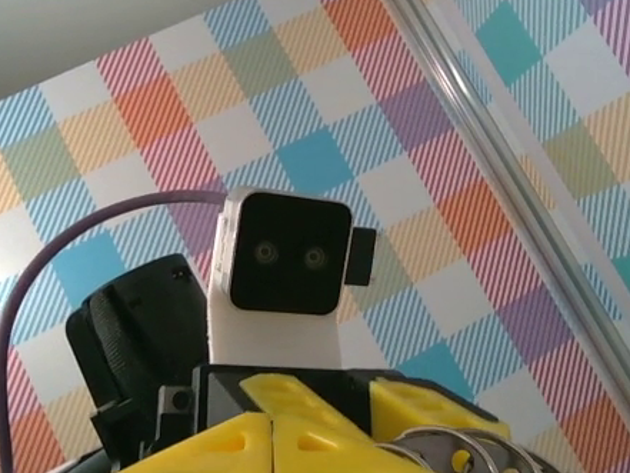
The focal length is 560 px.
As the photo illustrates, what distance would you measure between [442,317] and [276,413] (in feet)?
2.323

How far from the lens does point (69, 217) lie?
0.749m

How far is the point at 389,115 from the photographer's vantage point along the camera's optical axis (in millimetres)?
853

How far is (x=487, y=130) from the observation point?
2.776 ft

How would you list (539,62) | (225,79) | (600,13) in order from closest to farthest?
1. (600,13)
2. (539,62)
3. (225,79)

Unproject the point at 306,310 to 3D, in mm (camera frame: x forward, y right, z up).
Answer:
(199, -3, -26)

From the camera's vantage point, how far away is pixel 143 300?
0.823 ft

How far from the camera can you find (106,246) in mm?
751

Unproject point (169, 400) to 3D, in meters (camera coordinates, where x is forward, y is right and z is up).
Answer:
(0.181, -0.048, -0.054)

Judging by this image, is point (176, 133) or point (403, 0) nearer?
point (176, 133)

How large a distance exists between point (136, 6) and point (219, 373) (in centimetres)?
263.7

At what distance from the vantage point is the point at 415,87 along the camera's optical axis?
34.11 inches

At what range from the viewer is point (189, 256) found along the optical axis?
0.769 metres

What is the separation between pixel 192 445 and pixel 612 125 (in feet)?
2.284

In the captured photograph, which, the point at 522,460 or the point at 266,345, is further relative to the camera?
the point at 266,345

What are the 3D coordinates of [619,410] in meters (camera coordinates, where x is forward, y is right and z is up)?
(0.832, 0.428, -0.247)

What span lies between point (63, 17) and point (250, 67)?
1.829 meters

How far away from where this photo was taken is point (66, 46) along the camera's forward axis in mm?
2401

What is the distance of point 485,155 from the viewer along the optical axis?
850 millimetres

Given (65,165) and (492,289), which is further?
(492,289)

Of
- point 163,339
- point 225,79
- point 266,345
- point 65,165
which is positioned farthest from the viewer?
point 225,79

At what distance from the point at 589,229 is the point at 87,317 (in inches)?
27.51

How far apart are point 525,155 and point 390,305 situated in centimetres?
28.4
